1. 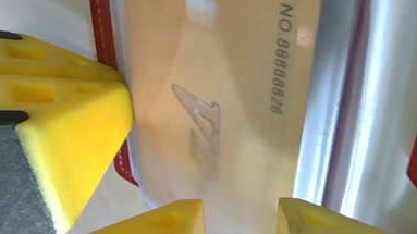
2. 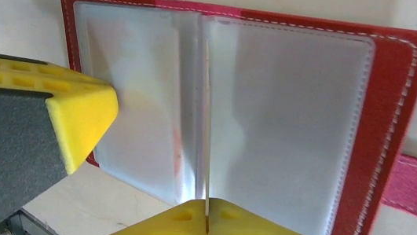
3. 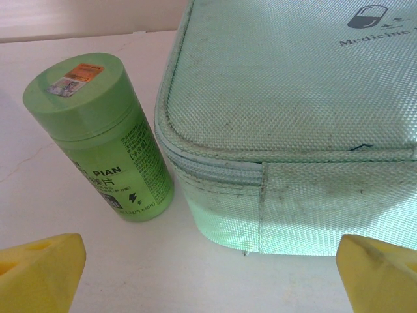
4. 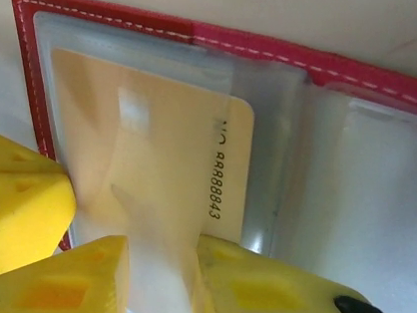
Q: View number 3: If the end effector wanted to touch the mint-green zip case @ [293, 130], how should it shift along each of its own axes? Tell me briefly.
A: Roughly 33 mm to the right, 35 mm up and 28 mm forward.
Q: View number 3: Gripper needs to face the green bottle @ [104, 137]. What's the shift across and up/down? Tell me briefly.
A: 51 mm to the left and 25 mm up.
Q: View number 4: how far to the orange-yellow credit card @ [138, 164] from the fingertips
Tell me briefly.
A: 22 mm.
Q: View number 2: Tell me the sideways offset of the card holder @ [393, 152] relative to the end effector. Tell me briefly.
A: It's 60 mm to the right.
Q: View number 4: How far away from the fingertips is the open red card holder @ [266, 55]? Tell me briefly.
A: Roughly 54 mm.
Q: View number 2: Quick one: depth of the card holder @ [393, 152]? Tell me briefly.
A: Roughly 99 mm.
